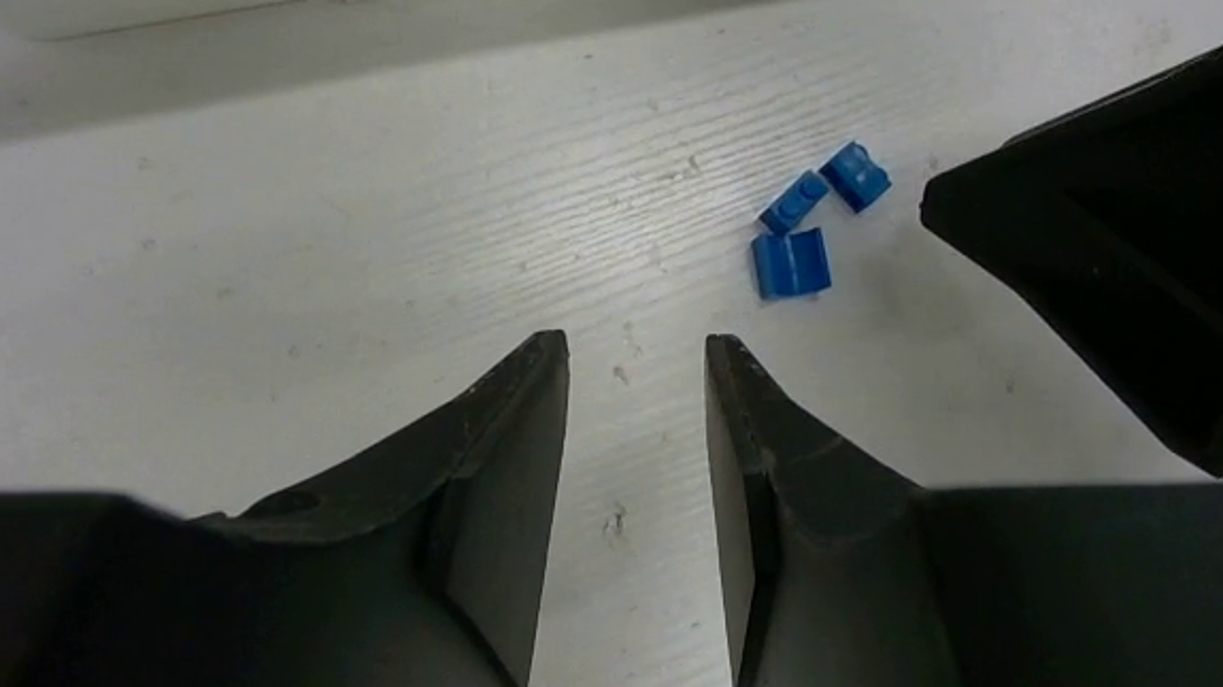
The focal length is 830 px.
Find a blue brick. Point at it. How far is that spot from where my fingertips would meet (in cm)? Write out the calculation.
Where the fingertips would meet: at (646, 351), depth ≈ 14.9 cm
Blue brick: at (809, 190), depth ≈ 21.1 cm
Forward = object depth - fingertip depth = 21.1 - 14.9 = 6.2 cm
Right of the fingertips ≈ 3.9 cm
Down from the fingertips ≈ -3.4 cm
Total distance = √(forward² + right² + down²) = √(6.2² + 3.9² + (-3.4)²) = 8.1 cm
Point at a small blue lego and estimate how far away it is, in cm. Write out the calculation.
Position in the image: (851, 173)
Edge pixels: (836, 155), (875, 198)
Size in pixels = √((875 - 836)² + (198 - 155)²) = 58 px
True size ≈ 1.5 cm
Depth = focal length · true size / size in pixels = 830 · 1.5 / 58 = 21.5 cm
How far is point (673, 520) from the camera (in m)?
0.196
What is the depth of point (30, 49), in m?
0.191
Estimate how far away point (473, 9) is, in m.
0.214
